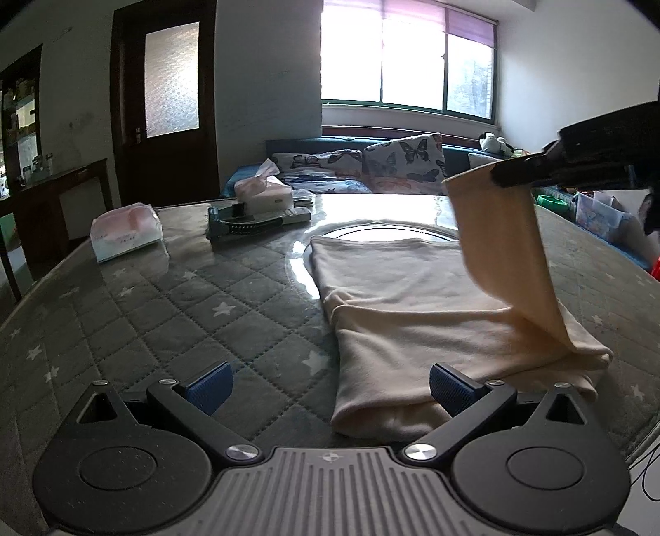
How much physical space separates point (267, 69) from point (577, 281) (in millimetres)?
2236

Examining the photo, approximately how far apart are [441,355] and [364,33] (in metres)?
3.208

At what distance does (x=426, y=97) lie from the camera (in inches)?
102.73

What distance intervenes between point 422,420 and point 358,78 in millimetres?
3103

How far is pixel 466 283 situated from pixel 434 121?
296.2cm

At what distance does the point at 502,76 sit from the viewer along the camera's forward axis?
2396 millimetres

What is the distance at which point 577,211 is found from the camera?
1699 millimetres

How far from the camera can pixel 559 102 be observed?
5.853 ft

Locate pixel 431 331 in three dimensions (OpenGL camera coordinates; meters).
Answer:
(0.083, -0.035, -0.247)

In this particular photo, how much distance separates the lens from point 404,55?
7.690ft

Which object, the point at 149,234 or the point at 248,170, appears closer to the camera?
the point at 149,234

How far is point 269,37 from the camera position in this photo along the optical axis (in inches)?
62.69

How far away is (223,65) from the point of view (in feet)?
5.362

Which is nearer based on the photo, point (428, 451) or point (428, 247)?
point (428, 451)

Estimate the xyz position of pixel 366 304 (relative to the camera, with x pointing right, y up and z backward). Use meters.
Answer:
(0.034, -0.014, -0.299)

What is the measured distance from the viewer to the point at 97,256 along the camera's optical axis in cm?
37.4

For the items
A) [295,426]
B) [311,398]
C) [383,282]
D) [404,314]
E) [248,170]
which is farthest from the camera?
[248,170]

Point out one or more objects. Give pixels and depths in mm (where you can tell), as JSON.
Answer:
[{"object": "garment", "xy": [413, 305]}, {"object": "table cover", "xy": [165, 305], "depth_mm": 295}]
